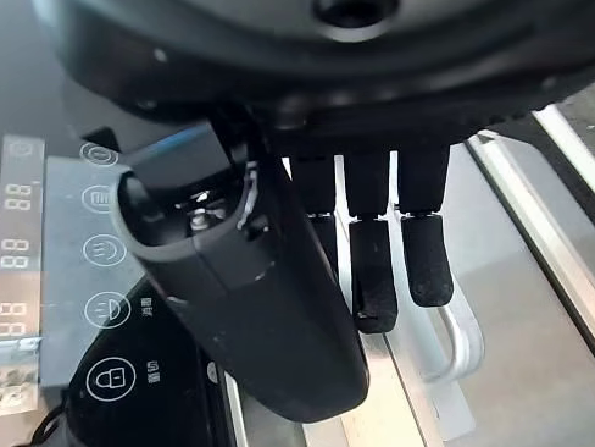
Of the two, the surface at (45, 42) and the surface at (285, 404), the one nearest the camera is the surface at (285, 404).
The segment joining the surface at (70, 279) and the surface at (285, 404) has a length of 3.8 inches.
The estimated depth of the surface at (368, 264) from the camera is 5.4 inches.
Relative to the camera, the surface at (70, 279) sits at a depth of 5.3 inches.
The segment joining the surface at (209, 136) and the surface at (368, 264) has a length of 3.9 inches.
